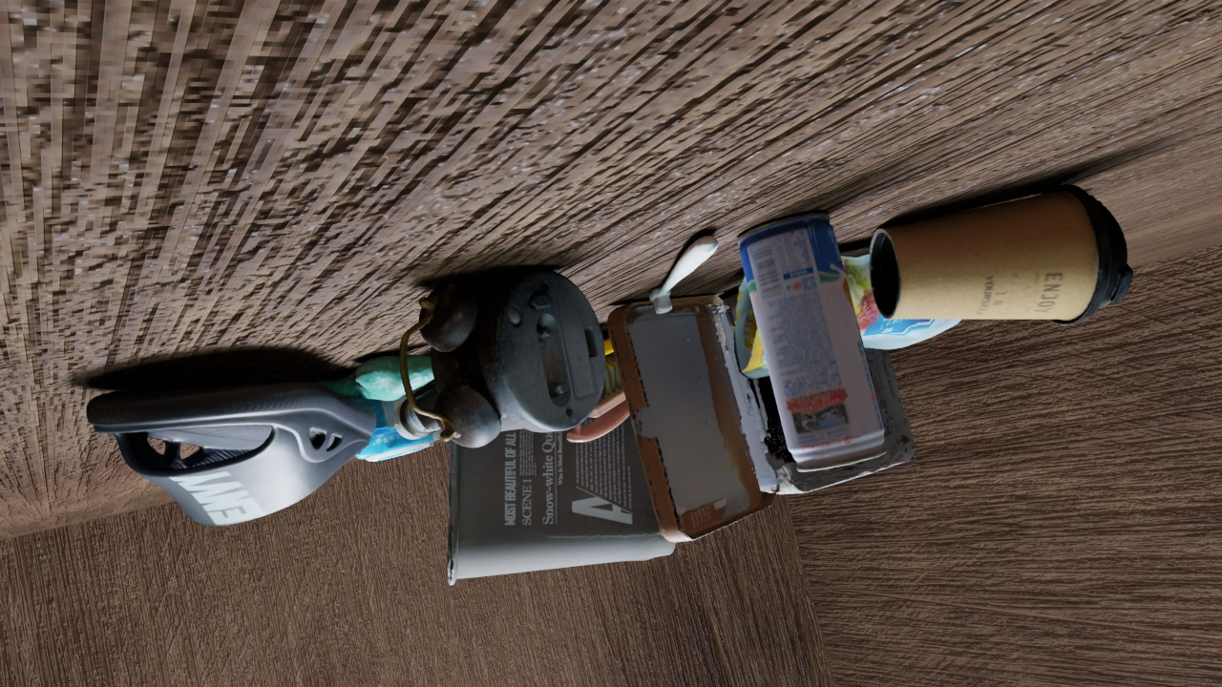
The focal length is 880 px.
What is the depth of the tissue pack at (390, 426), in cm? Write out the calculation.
Edges: (356, 401), (438, 438)
Physical size ~ 8.8 cm
Size in pixels = sqrt((438 - 356)**2 + (438 - 401)**2) = 90 px
Depth = focal length * physical size / size in pixels = 880 * 8.8 / 90 = 86.0 cm
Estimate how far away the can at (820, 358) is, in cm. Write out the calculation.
Edges: (780, 219), (843, 466)
Physical size ~ 14.0 cm
Size in pixels = sqrt((843 - 780)**2 + (466 - 219)**2) = 255 px
Depth = focal length * physical size / size in pixels = 880 * 14.0 / 255 = 48.3 cm
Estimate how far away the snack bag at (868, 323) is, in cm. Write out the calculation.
Edges: (739, 366), (959, 320)
Physical size ~ 16.6 cm
Size in pixels = sqrt((959 - 739)**2 + (366 - 320)**2) = 225 px
Depth = focal length * physical size / size in pixels = 880 * 16.6 / 225 = 64.9 cm
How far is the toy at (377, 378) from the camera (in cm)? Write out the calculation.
Edges: (321, 382), (433, 379)
Physical size ~ 8.0 cm
Size in pixels = sqrt((433 - 321)**2 + (382 - 379)**2) = 112 px
Depth = focal length * physical size / size in pixels = 880 * 8.0 / 112 = 62.9 cm
